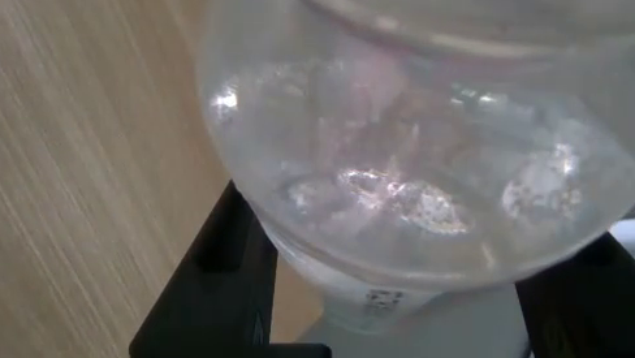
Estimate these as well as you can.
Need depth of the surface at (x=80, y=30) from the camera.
14.6 inches.
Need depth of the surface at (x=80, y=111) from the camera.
14.2 inches.
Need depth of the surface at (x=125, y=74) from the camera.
15.3 inches.
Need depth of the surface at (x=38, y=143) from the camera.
13.3 inches.
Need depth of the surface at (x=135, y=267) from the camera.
14.5 inches.
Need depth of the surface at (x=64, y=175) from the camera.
13.6 inches.
